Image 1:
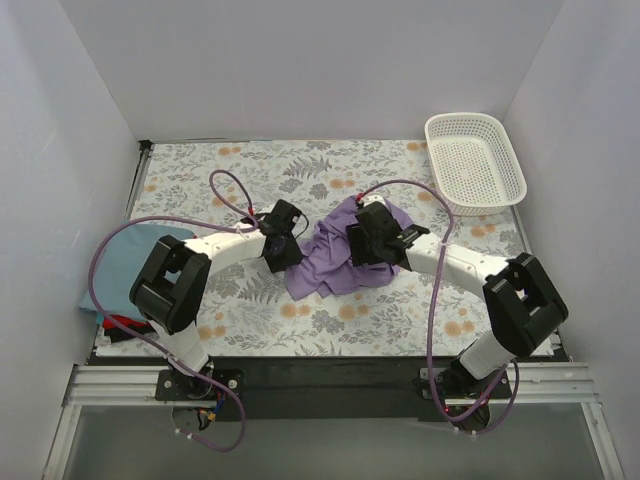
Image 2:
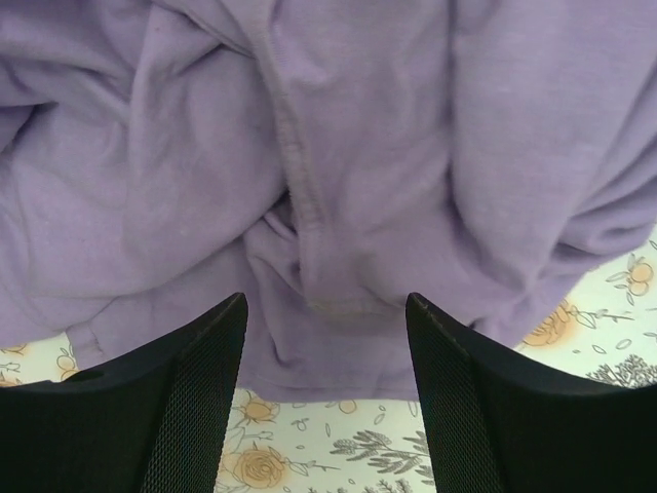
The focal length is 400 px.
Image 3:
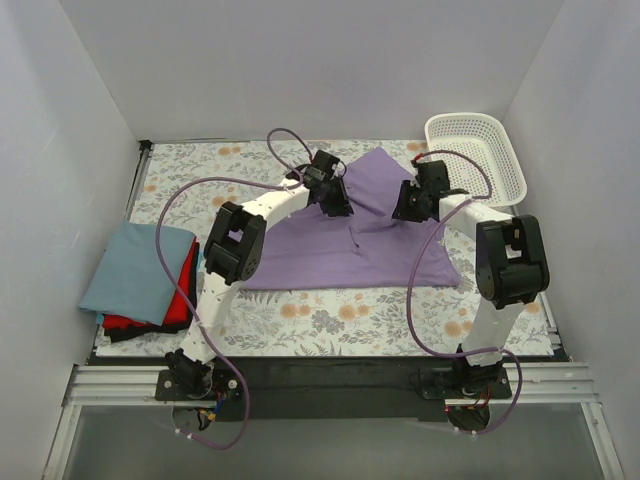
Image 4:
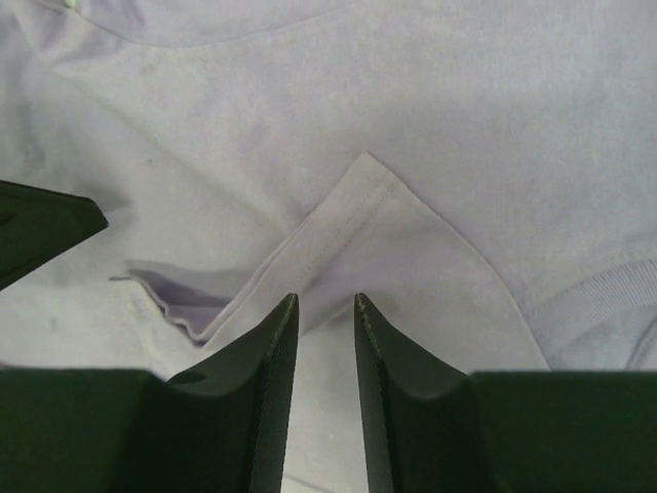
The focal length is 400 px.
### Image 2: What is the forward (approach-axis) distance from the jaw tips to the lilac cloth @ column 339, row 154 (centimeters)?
3.5 cm

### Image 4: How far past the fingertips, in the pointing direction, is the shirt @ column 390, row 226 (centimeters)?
3.7 cm

